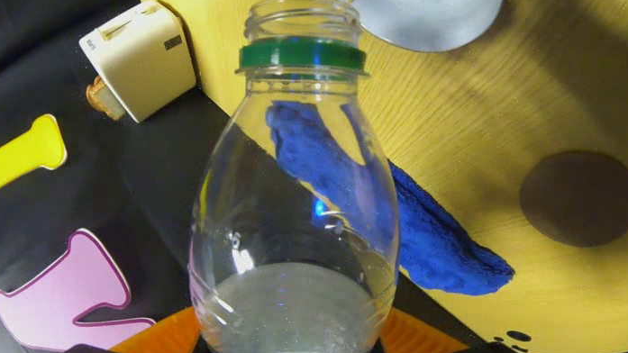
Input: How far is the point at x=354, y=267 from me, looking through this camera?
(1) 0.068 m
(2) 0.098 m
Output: (1)
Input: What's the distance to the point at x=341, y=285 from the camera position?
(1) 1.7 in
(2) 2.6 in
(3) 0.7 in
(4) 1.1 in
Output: (2)
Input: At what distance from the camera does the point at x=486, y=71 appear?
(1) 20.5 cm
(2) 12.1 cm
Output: (2)
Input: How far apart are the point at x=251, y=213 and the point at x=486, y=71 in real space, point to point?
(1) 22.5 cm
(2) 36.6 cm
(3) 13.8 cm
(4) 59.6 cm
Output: (3)
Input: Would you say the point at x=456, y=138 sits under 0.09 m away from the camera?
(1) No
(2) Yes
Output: (1)
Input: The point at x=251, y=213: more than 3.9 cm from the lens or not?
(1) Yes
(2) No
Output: (1)
